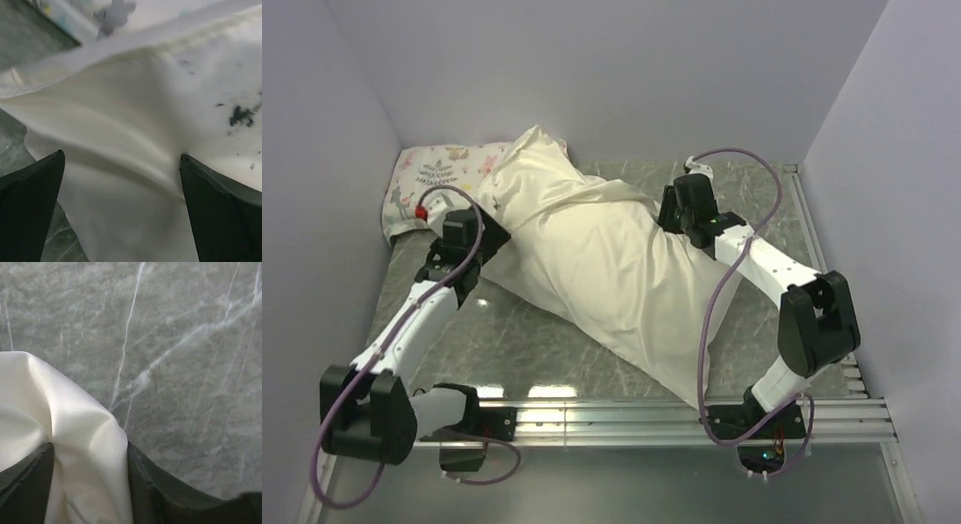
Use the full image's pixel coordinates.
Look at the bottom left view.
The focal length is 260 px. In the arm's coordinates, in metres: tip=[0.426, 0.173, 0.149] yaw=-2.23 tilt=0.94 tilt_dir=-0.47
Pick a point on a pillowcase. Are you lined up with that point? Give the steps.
Pillowcase: pixel (80, 426)
Spot straight below the gripper: (88, 449)
Gap right in the picture ≈ -0.003 m
Gap up in the picture ≈ 0.014 m
Picture right, in the arm's axes = (cos(yaw), sin(yaw)) = (cos(-2.23), sin(-2.23)) = (-0.612, -0.790)
Picture up, in the arm's axes = (-sin(yaw), cos(yaw)) = (0.790, -0.612)
Move = gap right * picture right + gap up * picture up = -0.003 * (-0.612, -0.790) + 0.014 * (0.790, -0.612) = (0.013, -0.006) m
Target = tip + move = (0.426, 0.173) + (0.013, -0.006) = (0.439, 0.167) m
Distance to move = sqrt(0.013^2 + (-0.006)^2) = 0.014 m
Lined up (within 0.02 m)? 0.014 < 0.02, so yes
